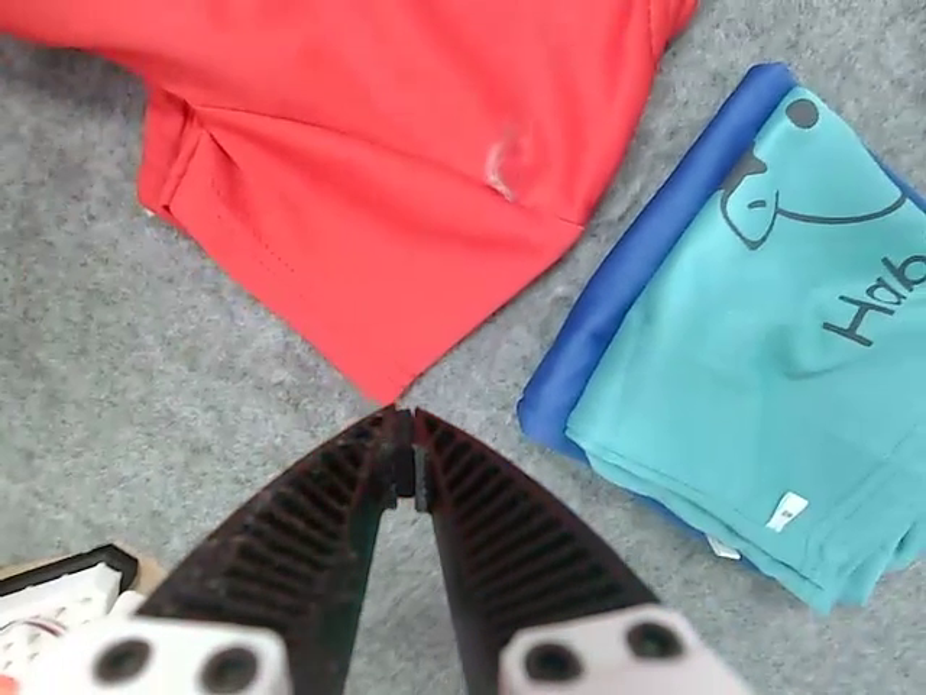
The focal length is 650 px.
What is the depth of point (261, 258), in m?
0.240
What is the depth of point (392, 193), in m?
0.231
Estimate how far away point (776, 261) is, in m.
0.232
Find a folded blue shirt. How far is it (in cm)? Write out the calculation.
Location: (601, 327)
Edge pixels: (544, 443), (755, 67)
Size in the image = √((755 − 544)² + (443 − 67)²) = 431 px
Actual size ≈ 15.4 cm
Distance from the camera = focal length × actual size / size in the image = 650 × 15.4 / 431 = 23.2 cm
